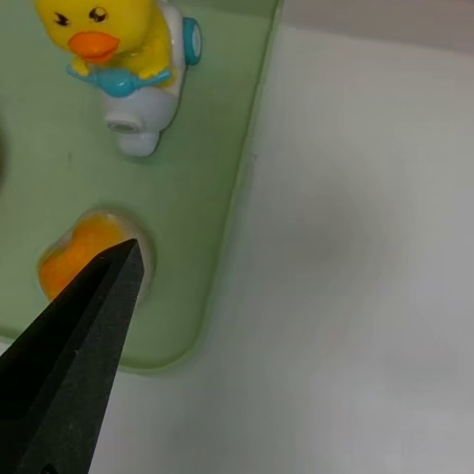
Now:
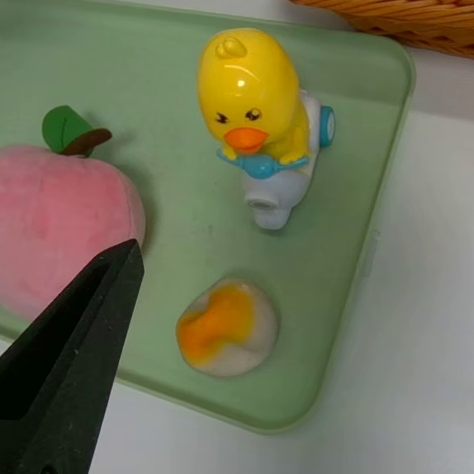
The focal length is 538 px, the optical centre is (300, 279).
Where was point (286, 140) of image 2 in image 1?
[143, 52]
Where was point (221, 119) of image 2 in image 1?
[61, 20]
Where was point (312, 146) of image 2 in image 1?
[176, 62]
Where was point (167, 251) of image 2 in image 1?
[21, 187]
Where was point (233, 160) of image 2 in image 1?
[85, 76]
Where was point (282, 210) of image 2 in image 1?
[148, 134]
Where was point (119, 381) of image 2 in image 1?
out of view
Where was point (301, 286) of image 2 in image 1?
[176, 216]
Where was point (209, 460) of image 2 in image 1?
hidden
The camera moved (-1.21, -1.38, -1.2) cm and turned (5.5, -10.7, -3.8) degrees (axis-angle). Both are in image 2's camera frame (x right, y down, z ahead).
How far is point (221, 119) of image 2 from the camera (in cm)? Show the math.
In image 1: (61, 20)
Lens distortion: small
With the camera's turn undone = (61, 20) rotated by (-5.5, 10.7, 3.8) degrees = (194, 83)
Shift in y = 83 − 119 = -36 px
Pixels from centre = 83 − 279 = -196 px
Depth = (focal length × move down − pixels from centre × move ahead) / shift = (538 × (-1.38) − (-196) × (-1.2)) / (-36) = (-742.44 − 235.2) / (-36) = -977.64 / (-36) = 27.2 cm
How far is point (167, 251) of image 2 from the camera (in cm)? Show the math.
In image 1: (21, 187)
Lens distortion: small
With the camera's turn undone = (21, 187) rotated by (-5.5, 10.7, 3.8) degrees = (145, 231)
Shift in x = 145 − 167 = -22 px
Pixels from centre = 145 − 300 = -155 px
Depth = (focal length × move right − pixels from centre × move ahead) / shift = (538 × (-1.21) − (-155) × (-1.2)) / (-22) = (-650.98 − 186) / (-22) = -836.98 / (-22) = 38.0 cm
